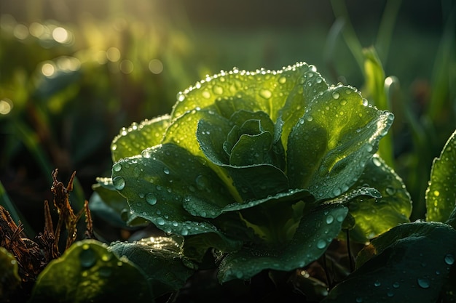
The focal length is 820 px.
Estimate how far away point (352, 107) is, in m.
0.331
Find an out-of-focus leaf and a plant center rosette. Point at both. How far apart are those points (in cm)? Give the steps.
Out-of-focus leaf: pixel (442, 184), depth ≈ 35.9 cm
Plant center rosette: pixel (262, 170), depth ≈ 32.1 cm
Offset across the image ≈ 8.1 cm
Depth offset = 35.9 − 32.1 = 3.8 cm
Total distance = √(offset across the image² + depth offset²) = √(8.1² + 3.8²) = 8.9 cm
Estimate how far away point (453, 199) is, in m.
0.354
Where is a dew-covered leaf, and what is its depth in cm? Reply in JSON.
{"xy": [242, 91], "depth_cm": 36.4}
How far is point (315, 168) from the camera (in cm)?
34.2
